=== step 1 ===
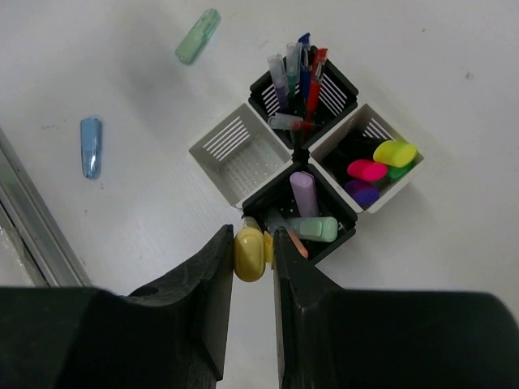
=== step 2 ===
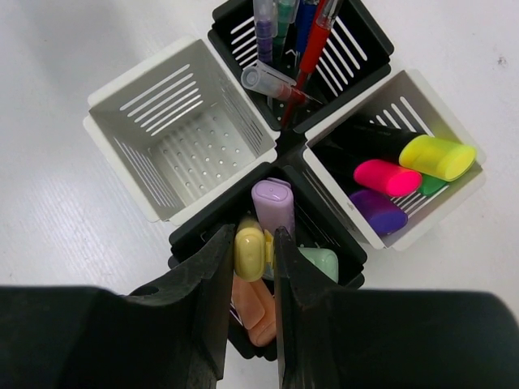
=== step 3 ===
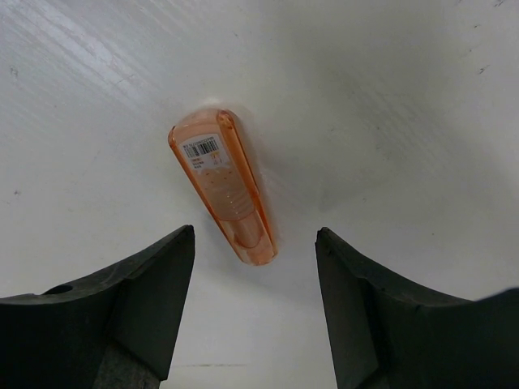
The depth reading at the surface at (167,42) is 11.4 cm.
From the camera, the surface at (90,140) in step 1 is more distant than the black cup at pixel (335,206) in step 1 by 13.5 cm.
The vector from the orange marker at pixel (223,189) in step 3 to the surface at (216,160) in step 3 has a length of 1.4 cm.
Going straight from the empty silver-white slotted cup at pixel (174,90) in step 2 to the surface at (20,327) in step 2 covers 19.8 cm.
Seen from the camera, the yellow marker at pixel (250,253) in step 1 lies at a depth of 10.6 cm.
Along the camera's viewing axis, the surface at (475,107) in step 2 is 29.5 cm out.
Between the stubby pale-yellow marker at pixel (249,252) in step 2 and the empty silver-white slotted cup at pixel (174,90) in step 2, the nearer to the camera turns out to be the stubby pale-yellow marker.
